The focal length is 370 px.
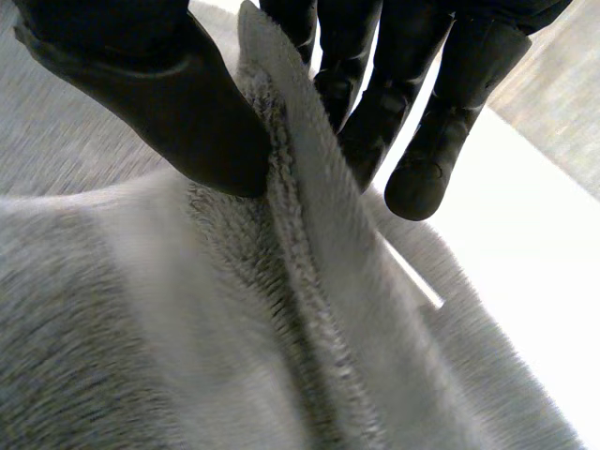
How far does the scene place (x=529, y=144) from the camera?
57.4 cm

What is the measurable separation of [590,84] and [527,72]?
3.33 inches

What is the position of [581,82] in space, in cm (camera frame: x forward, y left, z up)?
(52.8, -41.1, 20.2)

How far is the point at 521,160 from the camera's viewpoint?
0.508 metres

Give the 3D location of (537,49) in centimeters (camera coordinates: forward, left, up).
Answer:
(55.6, -36.6, 26.3)

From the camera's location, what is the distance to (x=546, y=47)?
54.7cm

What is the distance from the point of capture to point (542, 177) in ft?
1.634

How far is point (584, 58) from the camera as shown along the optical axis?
0.520 m

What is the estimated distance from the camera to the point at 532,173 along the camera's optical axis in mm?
495

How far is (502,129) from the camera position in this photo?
561mm

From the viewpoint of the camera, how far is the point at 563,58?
1.758 feet

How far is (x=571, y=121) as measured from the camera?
54.5 cm

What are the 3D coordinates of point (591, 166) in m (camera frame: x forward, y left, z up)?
(0.541, -0.436, 0.082)
